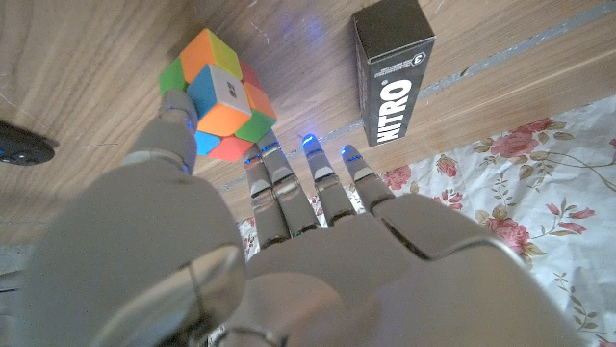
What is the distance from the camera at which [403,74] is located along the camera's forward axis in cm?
15.4

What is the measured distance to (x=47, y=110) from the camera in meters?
0.186

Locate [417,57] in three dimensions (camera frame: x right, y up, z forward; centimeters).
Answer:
(7.5, 7.3, 14.2)

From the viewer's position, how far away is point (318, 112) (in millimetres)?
253

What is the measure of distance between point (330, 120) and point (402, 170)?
0.305 metres

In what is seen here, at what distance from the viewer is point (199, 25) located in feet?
0.471

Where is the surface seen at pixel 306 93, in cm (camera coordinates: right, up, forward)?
(0.4, 8.0, 22.2)

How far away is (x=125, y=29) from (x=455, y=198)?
52.0 cm

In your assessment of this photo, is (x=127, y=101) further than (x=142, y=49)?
Yes

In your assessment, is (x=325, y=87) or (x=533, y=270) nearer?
(x=325, y=87)

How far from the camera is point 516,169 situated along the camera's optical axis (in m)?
0.383

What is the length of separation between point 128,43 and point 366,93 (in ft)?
0.574

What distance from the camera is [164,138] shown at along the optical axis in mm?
83

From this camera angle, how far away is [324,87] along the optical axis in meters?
0.217

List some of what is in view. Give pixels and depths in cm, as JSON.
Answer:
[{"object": "cube", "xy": [220, 96], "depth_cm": 11.2}, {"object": "black upright box lettered NITRO", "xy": [394, 71], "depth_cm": 15.0}]

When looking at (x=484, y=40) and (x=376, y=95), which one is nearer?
(x=376, y=95)

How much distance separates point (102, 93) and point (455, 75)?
0.341 m

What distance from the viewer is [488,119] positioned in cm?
34.9
